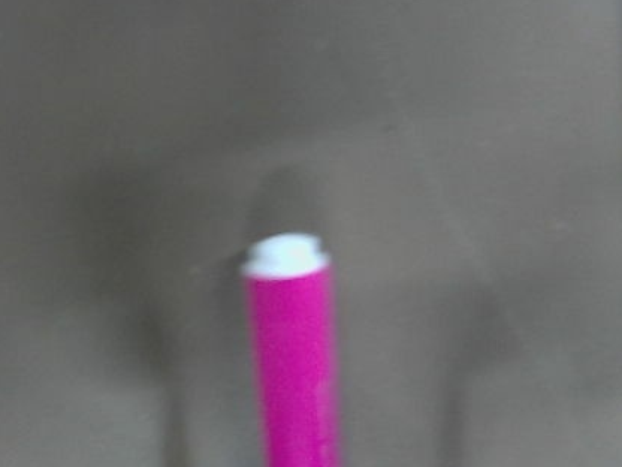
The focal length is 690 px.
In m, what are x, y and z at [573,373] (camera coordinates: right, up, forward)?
(0.059, -0.031, 0.158)

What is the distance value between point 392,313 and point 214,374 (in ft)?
0.136

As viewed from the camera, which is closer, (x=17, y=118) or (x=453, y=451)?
(x=17, y=118)

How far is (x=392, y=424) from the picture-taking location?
157mm

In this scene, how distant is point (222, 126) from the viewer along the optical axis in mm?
142

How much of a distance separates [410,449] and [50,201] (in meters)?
0.097

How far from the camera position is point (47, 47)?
0.449 ft

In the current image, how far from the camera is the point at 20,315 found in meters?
0.145

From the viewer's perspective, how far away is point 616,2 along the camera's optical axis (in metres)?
0.145

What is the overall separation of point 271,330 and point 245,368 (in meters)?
0.016

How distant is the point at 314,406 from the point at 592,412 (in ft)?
0.214

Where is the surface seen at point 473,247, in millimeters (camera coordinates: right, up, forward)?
(35, -3, 151)

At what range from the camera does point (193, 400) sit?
152 millimetres

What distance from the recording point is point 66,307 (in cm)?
14.6

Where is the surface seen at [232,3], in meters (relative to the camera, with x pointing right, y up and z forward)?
(-0.016, 0.045, 0.139)

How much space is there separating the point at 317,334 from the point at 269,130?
0.141ft

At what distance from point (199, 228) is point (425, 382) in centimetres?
6.1

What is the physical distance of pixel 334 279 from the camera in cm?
15.0

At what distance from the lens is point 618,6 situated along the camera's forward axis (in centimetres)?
14.5
